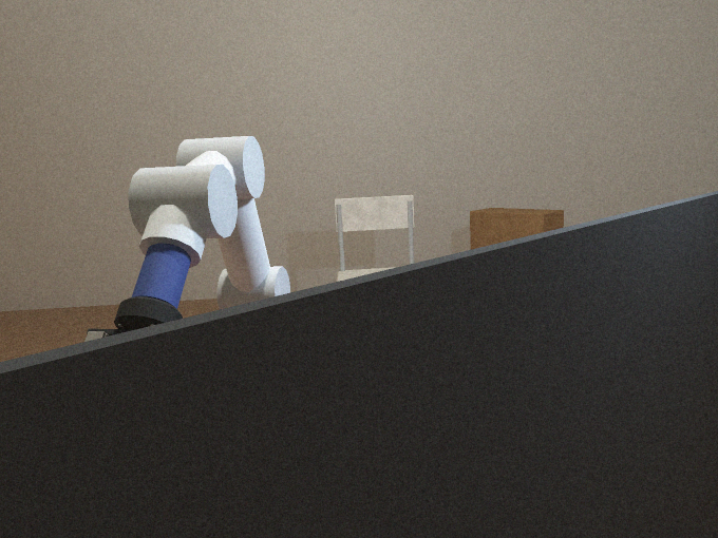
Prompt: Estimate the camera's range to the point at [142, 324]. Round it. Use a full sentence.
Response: The distance between the camera and the point at [142, 324] comes out to 0.54 m.

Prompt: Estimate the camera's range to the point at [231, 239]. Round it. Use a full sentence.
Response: The distance between the camera and the point at [231, 239] comes out to 0.78 m.

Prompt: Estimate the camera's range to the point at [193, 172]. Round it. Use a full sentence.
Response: The distance between the camera and the point at [193, 172] comes out to 0.60 m.

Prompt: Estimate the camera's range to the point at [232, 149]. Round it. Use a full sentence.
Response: The distance between the camera and the point at [232, 149] comes out to 0.72 m.

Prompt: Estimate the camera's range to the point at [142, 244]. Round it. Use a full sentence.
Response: The distance between the camera and the point at [142, 244] comes out to 0.59 m.

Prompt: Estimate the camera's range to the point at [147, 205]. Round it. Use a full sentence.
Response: The distance between the camera and the point at [147, 205] comes out to 0.60 m.

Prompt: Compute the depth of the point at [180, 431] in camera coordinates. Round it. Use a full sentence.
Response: The distance from the camera to the point at [180, 431] is 0.33 m.

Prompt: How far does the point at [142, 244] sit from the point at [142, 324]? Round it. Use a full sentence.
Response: Taking depth into account, the point at [142, 324] and the point at [142, 244] are 0.10 m apart.

